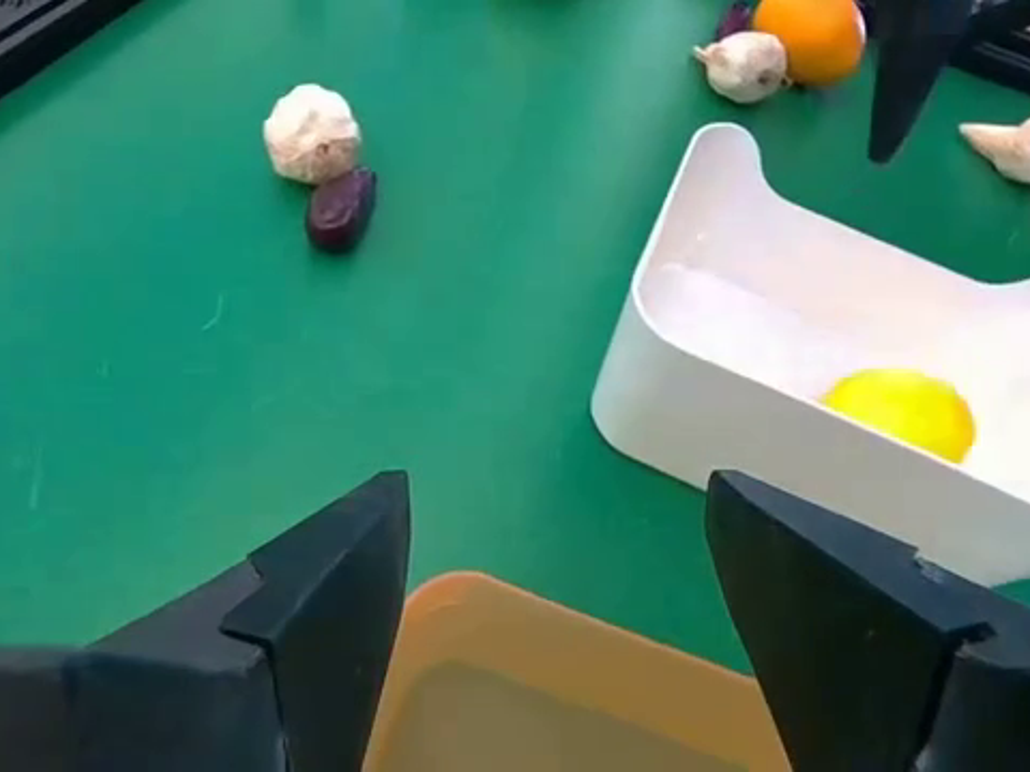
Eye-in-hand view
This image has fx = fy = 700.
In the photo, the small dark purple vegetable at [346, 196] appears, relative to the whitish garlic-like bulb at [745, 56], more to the left.
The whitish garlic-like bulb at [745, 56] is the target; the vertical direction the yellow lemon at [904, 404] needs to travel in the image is up.
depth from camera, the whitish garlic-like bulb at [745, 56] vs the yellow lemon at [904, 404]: farther
